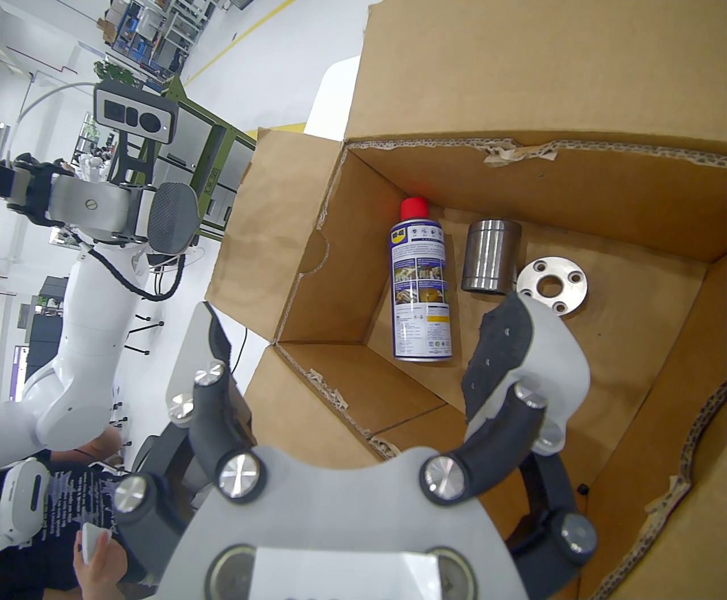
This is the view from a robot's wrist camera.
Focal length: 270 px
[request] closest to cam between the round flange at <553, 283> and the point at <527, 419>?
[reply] The point at <527, 419> is closer.
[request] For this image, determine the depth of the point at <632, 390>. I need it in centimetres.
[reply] 20.9 cm, roughly.
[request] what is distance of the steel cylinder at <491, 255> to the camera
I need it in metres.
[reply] Depth: 0.263 m.
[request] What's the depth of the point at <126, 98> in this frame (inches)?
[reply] Estimated at 8.6 in.
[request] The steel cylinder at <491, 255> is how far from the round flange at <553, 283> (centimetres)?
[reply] About 6.8 cm.
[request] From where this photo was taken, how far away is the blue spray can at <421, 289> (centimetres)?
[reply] Close to 28.9 cm.
